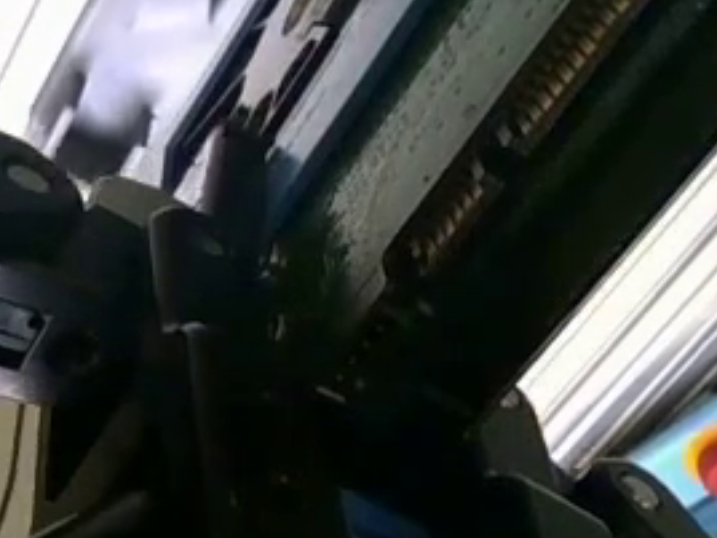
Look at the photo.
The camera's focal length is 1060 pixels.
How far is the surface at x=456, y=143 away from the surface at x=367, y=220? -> 1.5 cm.
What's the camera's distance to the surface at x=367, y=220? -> 11.7 cm.
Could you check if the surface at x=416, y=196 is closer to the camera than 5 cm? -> Nope.
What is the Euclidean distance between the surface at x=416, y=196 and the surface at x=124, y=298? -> 3.2 cm.
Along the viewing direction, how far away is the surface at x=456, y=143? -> 10.7 cm.
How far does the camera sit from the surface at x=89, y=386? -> 11.0 cm.
